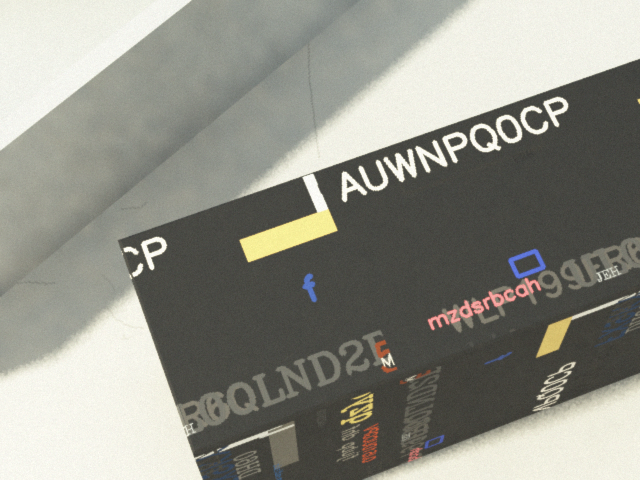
Prompt: From the camera, how far is point (553, 246), in centimetres? Round it. Spell it out.
Response: Thirty-five centimetres.

Prompt: From the camera, how far is point (102, 6), in centimetres? Round it. Spell it out.
Response: Forty-nine centimetres.

Prompt: From the camera, how far is point (247, 365), in centimetres? Round it. Spell it out.
Response: Thirty-four centimetres.

Prompt: From the camera, how far is point (86, 111), in centimetres? Round it. Spell it out.
Response: Forty centimetres.

Prompt: From the camera, how far is point (134, 158), in centimetres? Round it. Spell it out.
Response: Forty-five centimetres.

Prompt: From the camera, how far is point (494, 395), in centimetres? Round it. Spell it out.
Response: Thirty-nine centimetres.

Prompt: camera to point (221, 409) distance pls
In centimetres, please. Round it. Spell it out.
Response: Thirty-three centimetres.

Prompt: How far are point (221, 409) and point (102, 6) from each other, in centimetres? Round it. Spell it out.
Response: Twenty-one centimetres.

